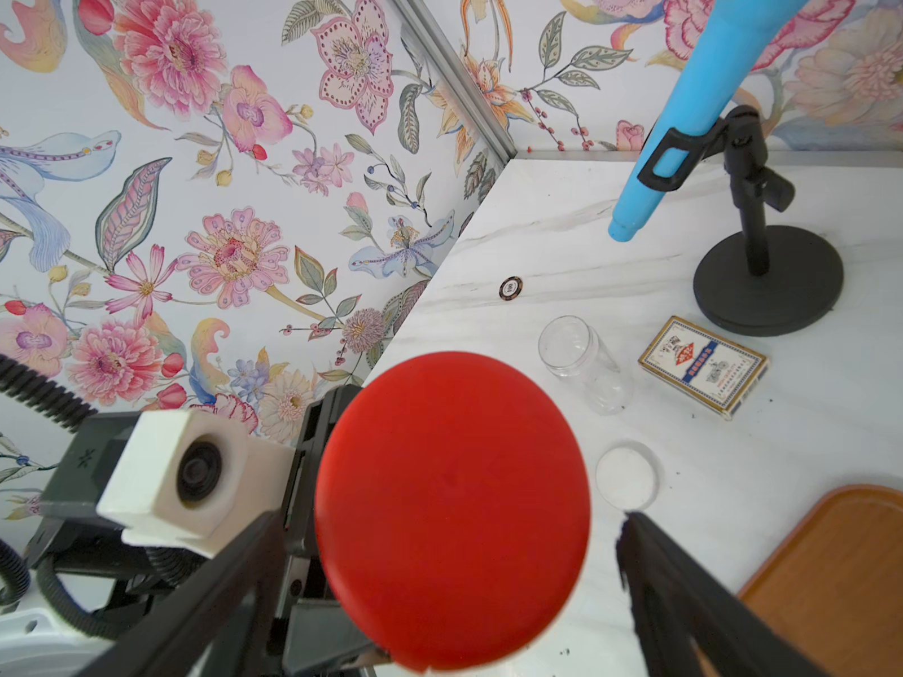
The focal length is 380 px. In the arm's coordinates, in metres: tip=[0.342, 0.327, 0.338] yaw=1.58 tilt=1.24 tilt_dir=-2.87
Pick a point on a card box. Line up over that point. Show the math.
Card box: at (702, 365)
Going straight down, the gripper lands at: (454, 540)
Gap right in the image: about 0.072 m
Gap up in the image: about 0.180 m
Image right, in the arm's axes = (cos(yaw), sin(yaw)) = (cos(1.58), sin(1.58)) = (-0.009, 1.000)
Image up, in the arm's axes = (-sin(yaw), cos(yaw)) = (-1.000, -0.009)
Move = gap right * image right + gap up * image up = 0.072 * (-0.009, 1.000) + 0.180 * (-1.000, -0.009) = (-0.181, 0.070) m
Target = tip + move = (0.342, 0.327) + (-0.181, 0.070) = (0.161, 0.397) m
Length of the move = sqrt((-0.181)^2 + 0.070^2) = 0.194 m
Lined up before the move (within 0.02 m)? 0.194 >= 0.02, so no
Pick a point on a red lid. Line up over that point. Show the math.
Red lid: at (451, 509)
Going straight down, the gripper lands at: (454, 540)
Gap right in the image: about 0.010 m
Gap up in the image: about 0.002 m
Image right, in the arm's axes = (cos(yaw), sin(yaw)) = (cos(1.58), sin(1.58)) = (-0.009, 1.000)
Image up, in the arm's axes = (-sin(yaw), cos(yaw)) = (-1.000, -0.009)
Move = gap right * image right + gap up * image up = 0.010 * (-0.009, 1.000) + 0.002 * (-1.000, -0.009) = (-0.002, 0.010) m
Target = tip + move = (0.342, 0.327) + (-0.002, 0.010) = (0.340, 0.337) m
Length of the move = sqrt((-0.002)^2 + 0.010^2) = 0.010 m
Lined up before the move (within 0.02 m)? 0.010 < 0.02, so yes
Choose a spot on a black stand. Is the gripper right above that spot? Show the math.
Black stand: at (767, 280)
Going straight down, the gripper lands at: (454, 540)
Gap right in the image: about 0.148 m
Gap up in the image: about 0.238 m
Image right, in the arm's axes = (cos(yaw), sin(yaw)) = (cos(1.58), sin(1.58)) = (-0.009, 1.000)
Image up, in the arm's axes = (-sin(yaw), cos(yaw)) = (-1.000, -0.009)
Move = gap right * image right + gap up * image up = 0.148 * (-0.009, 1.000) + 0.238 * (-1.000, -0.009) = (-0.239, 0.146) m
Target = tip + move = (0.342, 0.327) + (-0.239, 0.146) = (0.103, 0.473) m
Length of the move = sqrt((-0.239)^2 + 0.146^2) = 0.280 m
Lined up (within 0.02 m)? 0.280 >= 0.02, so no
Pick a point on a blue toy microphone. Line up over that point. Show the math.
Blue toy microphone: at (679, 117)
Going straight down, the gripper lands at: (454, 540)
Gap right in the image: about 0.115 m
Gap up in the image: about 0.238 m
Image right, in the arm's axes = (cos(yaw), sin(yaw)) = (cos(1.58), sin(1.58)) = (-0.009, 1.000)
Image up, in the arm's axes = (-sin(yaw), cos(yaw)) = (-1.000, -0.009)
Move = gap right * image right + gap up * image up = 0.115 * (-0.009, 1.000) + 0.238 * (-1.000, -0.009) = (-0.239, 0.113) m
Target = tip + move = (0.342, 0.327) + (-0.239, 0.113) = (0.103, 0.440) m
Length of the move = sqrt((-0.239)^2 + 0.113^2) = 0.264 m
Lined up before the move (within 0.02 m)? 0.264 >= 0.02, so no
